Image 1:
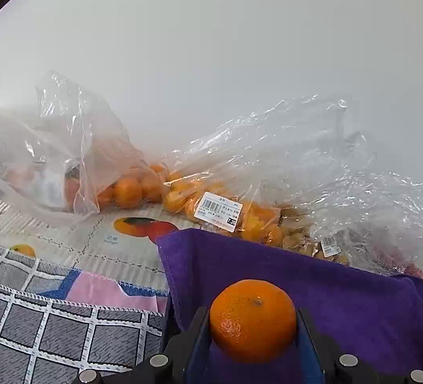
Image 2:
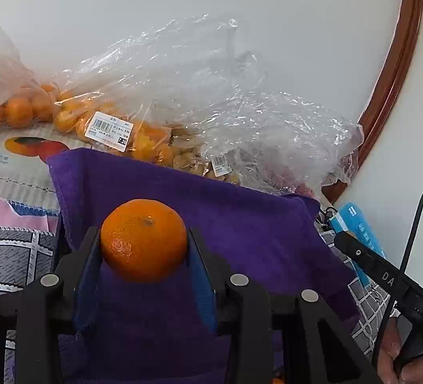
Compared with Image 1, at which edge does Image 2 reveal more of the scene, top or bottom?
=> bottom
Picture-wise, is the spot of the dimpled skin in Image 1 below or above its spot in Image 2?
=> below
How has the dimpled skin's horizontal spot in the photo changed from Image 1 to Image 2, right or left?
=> left
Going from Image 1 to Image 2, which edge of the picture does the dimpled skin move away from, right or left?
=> right
